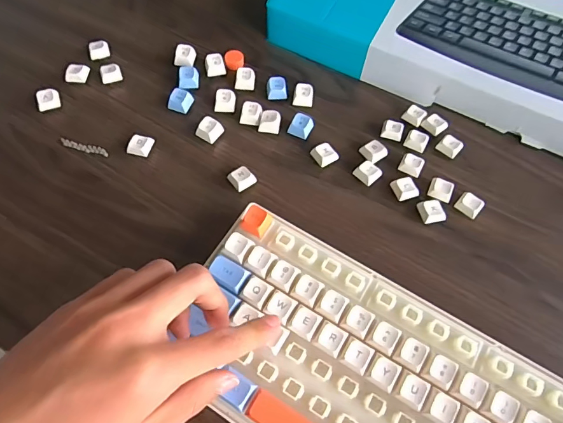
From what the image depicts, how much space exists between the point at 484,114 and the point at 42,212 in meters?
0.39

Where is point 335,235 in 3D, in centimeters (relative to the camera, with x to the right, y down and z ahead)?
(4.3, 1.9, 32.7)

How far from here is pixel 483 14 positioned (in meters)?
0.37

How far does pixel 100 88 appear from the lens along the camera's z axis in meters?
0.39

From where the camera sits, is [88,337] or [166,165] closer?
[88,337]

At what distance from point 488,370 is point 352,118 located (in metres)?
0.23

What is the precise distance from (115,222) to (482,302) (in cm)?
29.3

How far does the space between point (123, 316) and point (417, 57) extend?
32.6cm

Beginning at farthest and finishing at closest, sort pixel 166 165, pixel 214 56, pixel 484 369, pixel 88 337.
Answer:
1. pixel 214 56
2. pixel 166 165
3. pixel 484 369
4. pixel 88 337

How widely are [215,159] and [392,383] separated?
0.23 m

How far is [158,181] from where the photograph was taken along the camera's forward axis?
13.70 inches

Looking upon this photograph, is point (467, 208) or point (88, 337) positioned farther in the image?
point (467, 208)

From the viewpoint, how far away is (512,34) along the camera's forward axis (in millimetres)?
363

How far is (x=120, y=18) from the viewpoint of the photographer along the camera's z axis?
0.44 m

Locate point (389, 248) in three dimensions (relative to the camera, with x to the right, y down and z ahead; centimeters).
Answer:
(8.5, 2.9, 32.1)

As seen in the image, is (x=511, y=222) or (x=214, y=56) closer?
(x=511, y=222)

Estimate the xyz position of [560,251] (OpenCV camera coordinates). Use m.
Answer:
(0.234, 0.033, 0.341)

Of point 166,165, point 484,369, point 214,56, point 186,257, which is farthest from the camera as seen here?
point 214,56

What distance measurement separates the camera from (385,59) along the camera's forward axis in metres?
0.38

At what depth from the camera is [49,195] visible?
1.101 feet

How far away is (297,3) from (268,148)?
0.507 ft

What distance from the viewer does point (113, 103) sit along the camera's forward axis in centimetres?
38.5

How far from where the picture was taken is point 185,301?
21.2cm
